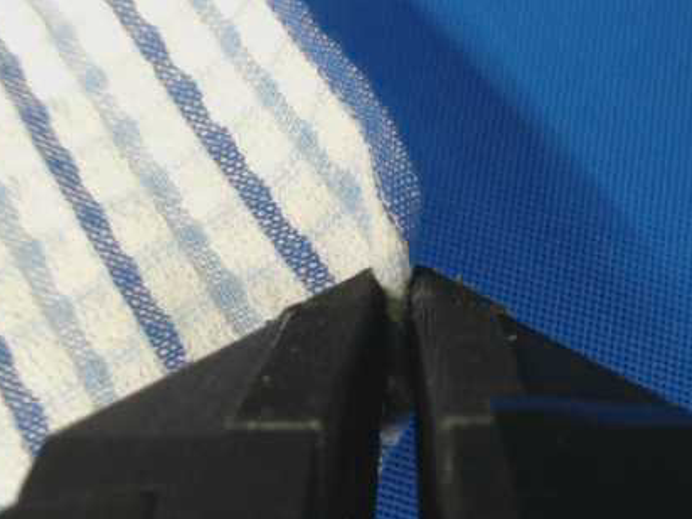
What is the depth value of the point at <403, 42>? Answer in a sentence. The distance between the camera and the point at <403, 42> comes out to 22.1cm.
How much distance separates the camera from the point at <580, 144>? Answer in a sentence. In camera coordinates, the point at <580, 144> has a depth of 21.1cm.
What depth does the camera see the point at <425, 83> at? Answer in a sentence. From the lens, the point at <425, 83> is about 21.7cm away.
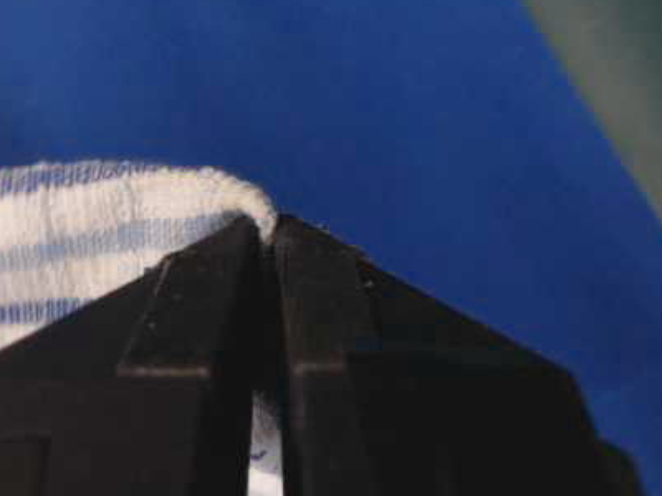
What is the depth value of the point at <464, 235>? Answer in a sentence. The distance between the camera and the point at <464, 235> comes out to 33.8cm.
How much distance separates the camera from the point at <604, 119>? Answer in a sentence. In camera coordinates, the point at <604, 119> has a depth of 35.8cm.
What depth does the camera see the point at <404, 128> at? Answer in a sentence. From the lens, the point at <404, 128> is about 35.1cm away.
